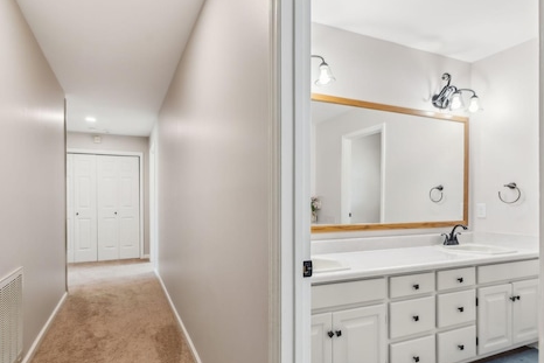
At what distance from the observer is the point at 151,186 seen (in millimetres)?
5472

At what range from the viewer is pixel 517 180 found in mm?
2697

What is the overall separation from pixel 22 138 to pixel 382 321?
2563mm

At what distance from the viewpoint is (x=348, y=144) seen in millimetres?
2487

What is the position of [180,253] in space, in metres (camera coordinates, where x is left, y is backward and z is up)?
(0.84, -2.94, -0.66)

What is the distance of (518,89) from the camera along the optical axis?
108 inches

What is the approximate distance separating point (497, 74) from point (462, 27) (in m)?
0.67

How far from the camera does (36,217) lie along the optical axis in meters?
2.50

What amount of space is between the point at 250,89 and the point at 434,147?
6.89 feet

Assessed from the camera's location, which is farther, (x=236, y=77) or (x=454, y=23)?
(x=454, y=23)

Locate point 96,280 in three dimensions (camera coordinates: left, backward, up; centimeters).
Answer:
(252, -454, -142)

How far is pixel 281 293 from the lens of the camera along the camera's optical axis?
1.08 metres

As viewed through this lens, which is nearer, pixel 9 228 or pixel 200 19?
pixel 9 228

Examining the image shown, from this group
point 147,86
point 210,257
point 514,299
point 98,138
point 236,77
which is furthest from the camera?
point 98,138

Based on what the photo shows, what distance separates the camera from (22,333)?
6.68 ft

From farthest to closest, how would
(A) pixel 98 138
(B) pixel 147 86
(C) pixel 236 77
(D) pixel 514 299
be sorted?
1. (A) pixel 98 138
2. (B) pixel 147 86
3. (D) pixel 514 299
4. (C) pixel 236 77

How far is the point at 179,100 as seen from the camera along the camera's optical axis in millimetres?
3060

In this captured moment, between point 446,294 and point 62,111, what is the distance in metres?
4.07

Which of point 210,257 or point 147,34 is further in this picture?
point 147,34

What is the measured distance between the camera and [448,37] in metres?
2.64

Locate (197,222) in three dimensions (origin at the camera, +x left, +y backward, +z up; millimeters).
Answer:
(513, -2228, -284)

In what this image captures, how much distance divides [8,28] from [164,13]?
36.9 inches

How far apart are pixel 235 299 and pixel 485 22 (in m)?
2.57
